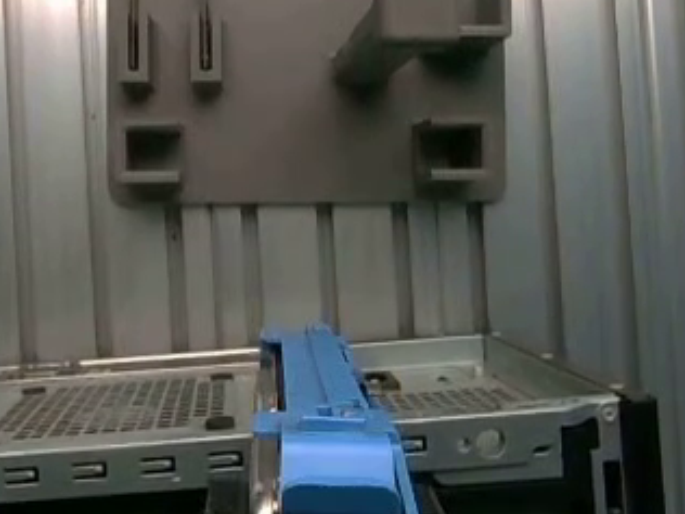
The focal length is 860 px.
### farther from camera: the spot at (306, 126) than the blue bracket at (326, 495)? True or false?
True.

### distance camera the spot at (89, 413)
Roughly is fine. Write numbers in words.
Thirty-two centimetres.

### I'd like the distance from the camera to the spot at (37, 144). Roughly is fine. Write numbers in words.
Forty-three centimetres.

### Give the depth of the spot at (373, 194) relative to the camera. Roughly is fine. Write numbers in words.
Forty-five centimetres.

